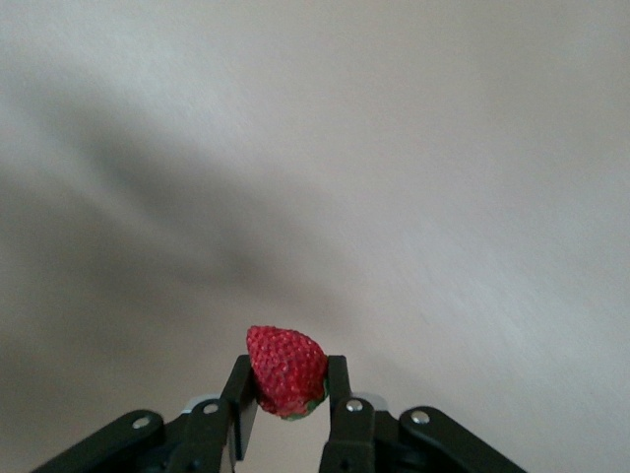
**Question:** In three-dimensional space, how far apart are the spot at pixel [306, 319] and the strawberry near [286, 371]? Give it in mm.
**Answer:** 117 millimeters

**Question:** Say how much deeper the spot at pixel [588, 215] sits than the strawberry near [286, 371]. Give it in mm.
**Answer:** 105 millimeters

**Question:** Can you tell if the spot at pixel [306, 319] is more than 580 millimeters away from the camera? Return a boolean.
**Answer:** false

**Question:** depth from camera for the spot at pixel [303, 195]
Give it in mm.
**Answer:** 253 millimeters

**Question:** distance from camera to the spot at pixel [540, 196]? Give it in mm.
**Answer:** 241 millimeters

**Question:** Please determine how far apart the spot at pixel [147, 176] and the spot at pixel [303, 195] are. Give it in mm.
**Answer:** 109 millimeters

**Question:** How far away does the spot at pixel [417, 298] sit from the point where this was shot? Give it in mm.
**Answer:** 246 millimeters

